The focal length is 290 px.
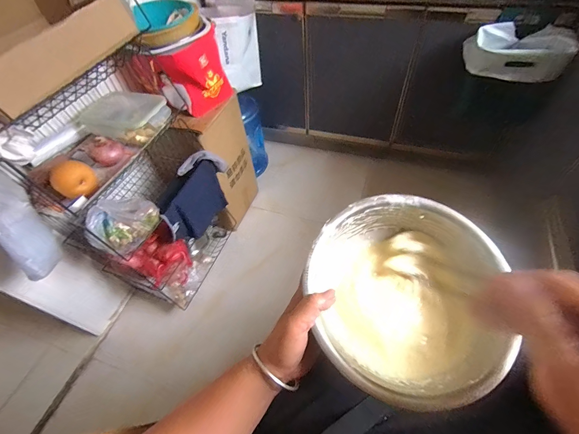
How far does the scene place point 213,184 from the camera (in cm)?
91.1

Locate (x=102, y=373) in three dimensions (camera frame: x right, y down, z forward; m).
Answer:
(-0.635, 0.533, 0.978)

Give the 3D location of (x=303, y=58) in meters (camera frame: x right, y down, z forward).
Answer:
(0.054, -0.628, 1.140)

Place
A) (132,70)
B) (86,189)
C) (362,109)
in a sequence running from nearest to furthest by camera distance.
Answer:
(86,189) → (132,70) → (362,109)

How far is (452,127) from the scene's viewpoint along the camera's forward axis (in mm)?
1055

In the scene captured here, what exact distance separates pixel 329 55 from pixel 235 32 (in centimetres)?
37.5

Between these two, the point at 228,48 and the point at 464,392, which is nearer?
the point at 464,392

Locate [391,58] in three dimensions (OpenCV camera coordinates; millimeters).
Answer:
(372, -577, 1046)

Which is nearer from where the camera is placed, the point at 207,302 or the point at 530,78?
the point at 530,78

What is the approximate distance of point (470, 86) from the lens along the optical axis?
0.968m

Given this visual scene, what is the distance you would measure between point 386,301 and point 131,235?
2.215 feet

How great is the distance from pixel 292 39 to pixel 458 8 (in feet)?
1.799

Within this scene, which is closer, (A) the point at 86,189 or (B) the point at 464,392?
(B) the point at 464,392

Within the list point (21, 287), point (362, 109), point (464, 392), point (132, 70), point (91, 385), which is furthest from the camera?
point (362, 109)

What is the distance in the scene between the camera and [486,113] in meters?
0.957

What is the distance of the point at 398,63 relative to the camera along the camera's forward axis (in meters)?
1.050

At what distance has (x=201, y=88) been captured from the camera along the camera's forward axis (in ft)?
2.728

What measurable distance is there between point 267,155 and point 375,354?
1180 mm

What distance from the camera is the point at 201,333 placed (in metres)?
1.051

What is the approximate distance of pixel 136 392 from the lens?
956 mm

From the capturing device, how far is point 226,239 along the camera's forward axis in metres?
1.163

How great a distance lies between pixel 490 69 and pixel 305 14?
2.036 ft

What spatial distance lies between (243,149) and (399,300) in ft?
2.950
